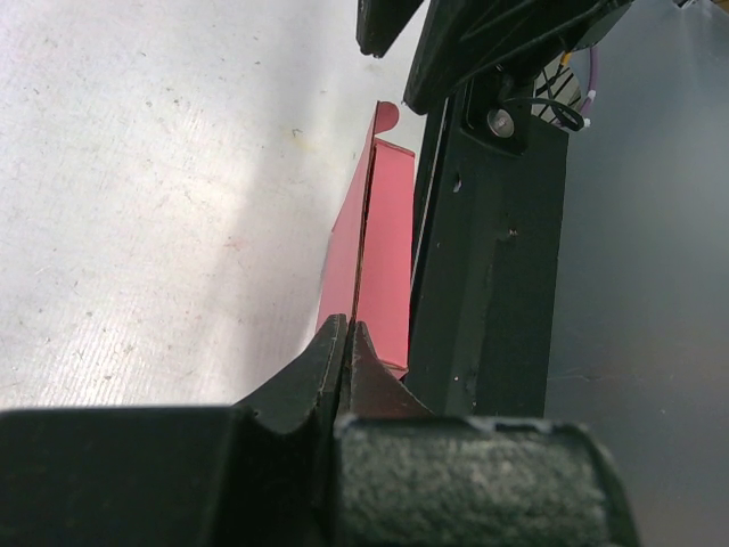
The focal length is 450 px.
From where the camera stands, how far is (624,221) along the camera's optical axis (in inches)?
18.36

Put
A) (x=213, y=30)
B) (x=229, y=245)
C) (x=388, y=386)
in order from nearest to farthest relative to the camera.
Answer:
(x=388, y=386), (x=229, y=245), (x=213, y=30)

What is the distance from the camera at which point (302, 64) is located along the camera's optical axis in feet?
1.167

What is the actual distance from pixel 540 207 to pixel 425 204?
125 millimetres

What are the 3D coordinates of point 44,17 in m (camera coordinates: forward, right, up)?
(0.291, -0.208, 0.171)

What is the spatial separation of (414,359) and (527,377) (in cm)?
10.9

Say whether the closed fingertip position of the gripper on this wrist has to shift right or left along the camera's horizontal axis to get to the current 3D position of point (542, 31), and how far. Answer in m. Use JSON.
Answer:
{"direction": "right", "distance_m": 0.073}

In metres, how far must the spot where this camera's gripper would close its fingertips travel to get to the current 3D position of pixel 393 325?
0.034

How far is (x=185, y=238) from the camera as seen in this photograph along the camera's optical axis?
295 millimetres

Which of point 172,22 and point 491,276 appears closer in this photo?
point 172,22

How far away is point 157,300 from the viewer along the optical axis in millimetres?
281

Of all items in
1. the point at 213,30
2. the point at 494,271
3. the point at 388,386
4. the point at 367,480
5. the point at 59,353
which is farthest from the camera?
the point at 494,271

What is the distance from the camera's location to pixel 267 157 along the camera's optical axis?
0.329m

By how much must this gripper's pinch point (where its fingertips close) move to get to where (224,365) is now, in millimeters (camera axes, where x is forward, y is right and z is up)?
(139, -84, -39)

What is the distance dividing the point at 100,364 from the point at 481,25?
0.865 ft

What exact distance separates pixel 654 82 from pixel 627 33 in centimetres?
6.9

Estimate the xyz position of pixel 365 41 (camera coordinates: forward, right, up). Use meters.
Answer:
(0.204, 0.001, 0.108)

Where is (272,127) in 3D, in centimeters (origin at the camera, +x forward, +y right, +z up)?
(33.5, -6.7, 11.4)

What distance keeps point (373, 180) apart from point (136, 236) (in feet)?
0.556

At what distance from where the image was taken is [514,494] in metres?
0.030

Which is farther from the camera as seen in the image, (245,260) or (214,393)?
(245,260)

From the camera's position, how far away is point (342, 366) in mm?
101

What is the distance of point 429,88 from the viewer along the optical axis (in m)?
0.184

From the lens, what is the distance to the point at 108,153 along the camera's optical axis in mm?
288

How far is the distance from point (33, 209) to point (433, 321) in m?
0.278

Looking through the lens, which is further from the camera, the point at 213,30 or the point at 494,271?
the point at 494,271

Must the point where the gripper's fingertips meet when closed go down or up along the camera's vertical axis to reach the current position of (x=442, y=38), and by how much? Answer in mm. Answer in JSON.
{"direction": "up", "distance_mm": 106}
